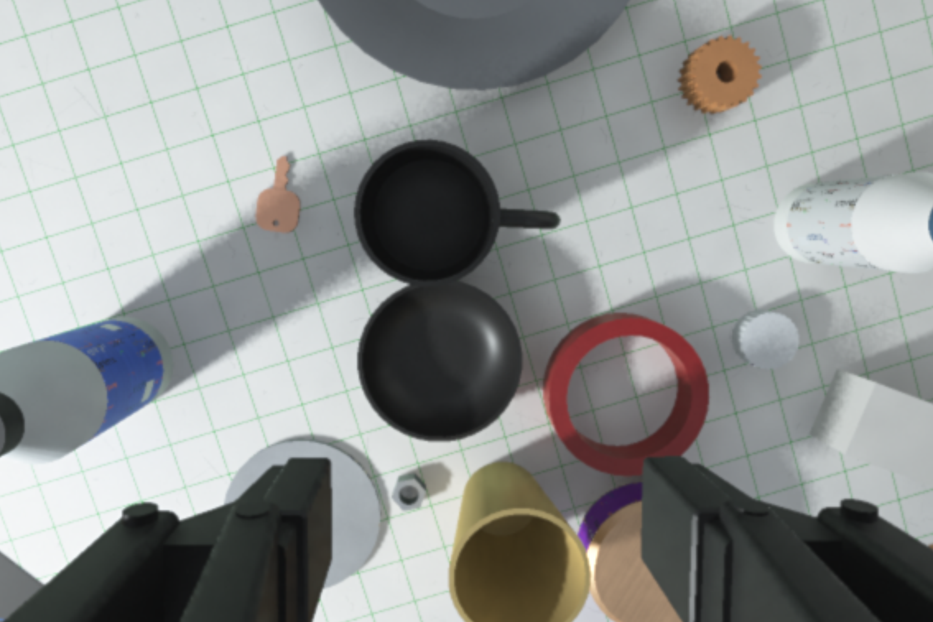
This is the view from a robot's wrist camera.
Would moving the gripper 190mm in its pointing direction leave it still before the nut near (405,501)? Yes.
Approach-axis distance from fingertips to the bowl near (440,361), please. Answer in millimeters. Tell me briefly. 290mm ahead.
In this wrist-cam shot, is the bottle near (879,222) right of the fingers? Yes.
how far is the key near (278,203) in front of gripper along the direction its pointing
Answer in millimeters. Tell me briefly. Approximately 290mm.
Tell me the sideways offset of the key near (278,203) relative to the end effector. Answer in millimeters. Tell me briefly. It's 104mm to the left.
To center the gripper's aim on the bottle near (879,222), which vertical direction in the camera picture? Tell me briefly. Direction: up.
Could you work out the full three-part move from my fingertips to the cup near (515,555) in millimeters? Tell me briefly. Head 41mm to the right, 147mm down and 270mm forward.
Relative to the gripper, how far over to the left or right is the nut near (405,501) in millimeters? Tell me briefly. Approximately 27mm to the left.
